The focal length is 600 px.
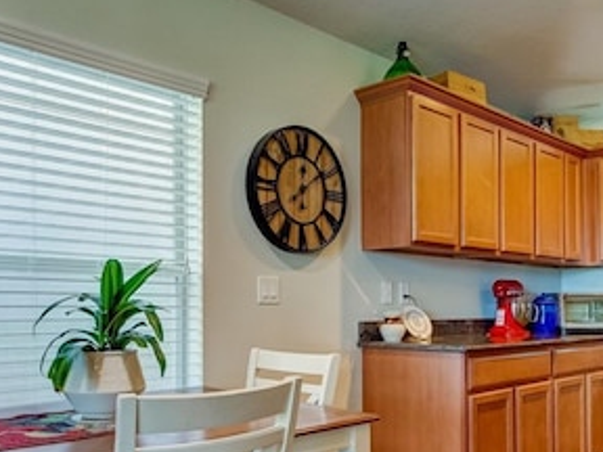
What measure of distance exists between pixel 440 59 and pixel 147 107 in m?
1.76

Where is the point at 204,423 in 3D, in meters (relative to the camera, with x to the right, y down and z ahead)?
(-0.18, 0.38, 1.12)

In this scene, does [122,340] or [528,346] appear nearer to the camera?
[122,340]

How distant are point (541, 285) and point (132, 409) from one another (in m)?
3.86

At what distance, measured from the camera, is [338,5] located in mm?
2793

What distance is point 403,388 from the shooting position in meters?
2.84

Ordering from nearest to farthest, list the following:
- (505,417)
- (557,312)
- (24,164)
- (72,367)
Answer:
(72,367), (24,164), (505,417), (557,312)

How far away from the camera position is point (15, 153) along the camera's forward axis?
2.04 metres

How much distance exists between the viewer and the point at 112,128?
2281 mm

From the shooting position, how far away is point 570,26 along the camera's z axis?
9.84 ft

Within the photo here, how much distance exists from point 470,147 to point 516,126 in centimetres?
51

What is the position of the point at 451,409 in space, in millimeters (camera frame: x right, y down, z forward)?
(675, 830, 2637)

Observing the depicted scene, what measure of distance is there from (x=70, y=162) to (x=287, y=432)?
1349 mm

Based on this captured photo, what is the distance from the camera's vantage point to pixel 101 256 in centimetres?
220

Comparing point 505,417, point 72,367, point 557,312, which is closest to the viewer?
point 72,367

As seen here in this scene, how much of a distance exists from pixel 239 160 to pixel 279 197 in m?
0.24

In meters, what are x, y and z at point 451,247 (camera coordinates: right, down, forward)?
(0.78, 0.13, 3.13)

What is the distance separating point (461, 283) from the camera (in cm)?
367

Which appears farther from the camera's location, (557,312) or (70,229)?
(557,312)

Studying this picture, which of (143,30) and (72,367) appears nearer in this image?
(72,367)

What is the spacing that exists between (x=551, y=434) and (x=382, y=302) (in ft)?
3.74

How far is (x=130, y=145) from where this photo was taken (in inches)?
91.5

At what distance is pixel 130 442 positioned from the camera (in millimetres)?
1061
